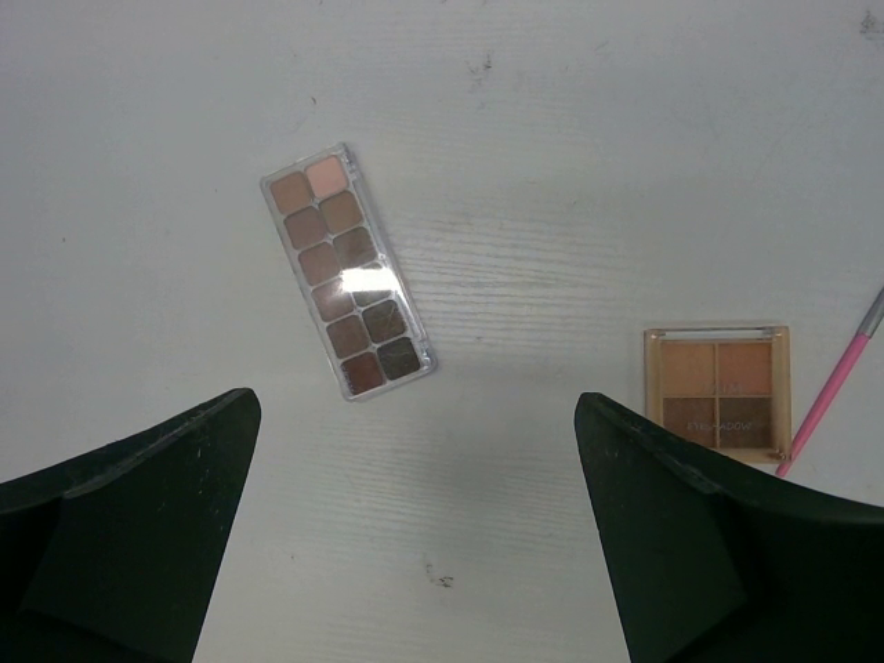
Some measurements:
From where the picture was taken, the long eyeshadow palette seen at (348, 271) is about eleven inches away.
The long eyeshadow palette seen at (348, 271) is approximately two inches in width.
The distance of the square brown palette seen at (717, 394) from the pink pencil seen at (829, 388) is about two inches.
Along its longest axis, the long eyeshadow palette seen at (348, 271) measures five inches.
